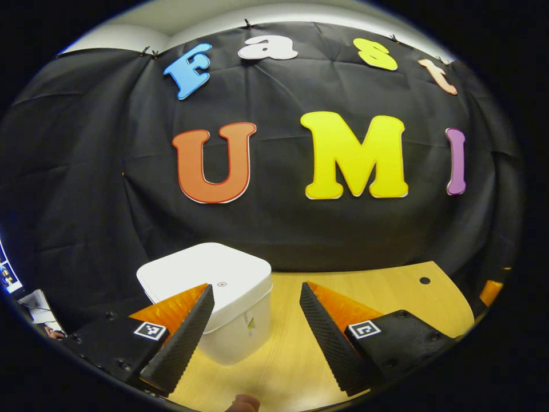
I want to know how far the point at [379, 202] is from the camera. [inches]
19.9 in, roughly.
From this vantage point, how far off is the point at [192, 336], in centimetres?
The depth is 7.5 cm.
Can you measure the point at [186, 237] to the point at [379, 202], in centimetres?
roughly 68.9 cm
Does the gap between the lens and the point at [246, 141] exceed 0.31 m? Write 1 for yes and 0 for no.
1
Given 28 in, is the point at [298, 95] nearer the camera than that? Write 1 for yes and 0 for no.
1
